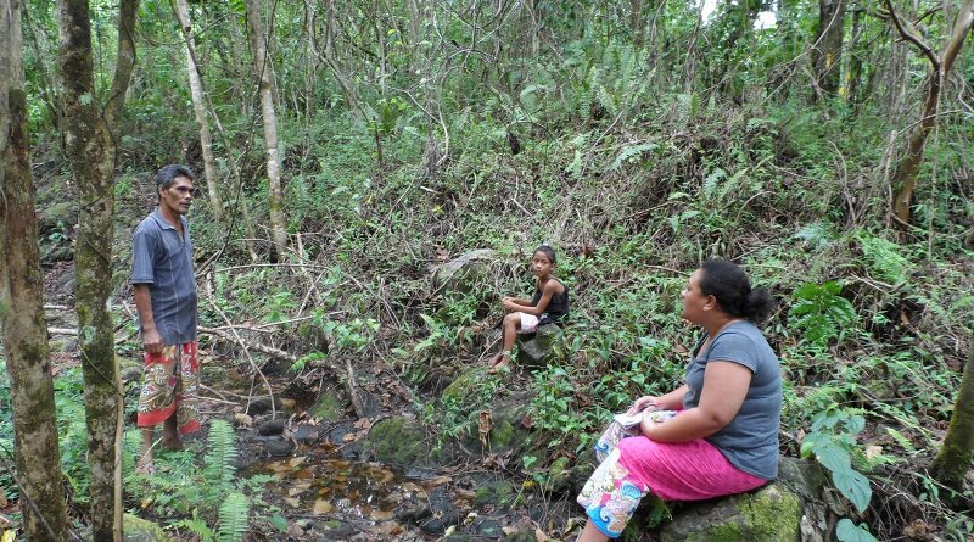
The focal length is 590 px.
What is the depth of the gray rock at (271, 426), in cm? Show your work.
Endpoints: (257, 428), (285, 426)
Physical size ~ 26.3 cm
Apparent size = sqrt((285 - 257)**2 + (428 - 426)**2) = 28 px
Depth = focal length * physical size / apparent size = 590 * 26.3 / 28 = 554.2 cm
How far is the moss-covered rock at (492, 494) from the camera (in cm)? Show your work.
Endpoints: (474, 493), (515, 493)
Physical size ~ 31.0 cm
Apparent size = 515 - 474 = 41 px
Depth = focal length * physical size / apparent size = 590 * 31.0 / 41 = 446.1 cm
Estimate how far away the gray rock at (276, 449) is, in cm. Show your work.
Endpoints: (264, 449), (293, 446)
Physical size ~ 25.8 cm
Apparent size = sqrt((293 - 264)**2 + (449 - 446)**2) = 29 px
Depth = focal length * physical size / apparent size = 590 * 25.8 / 29 = 524.9 cm
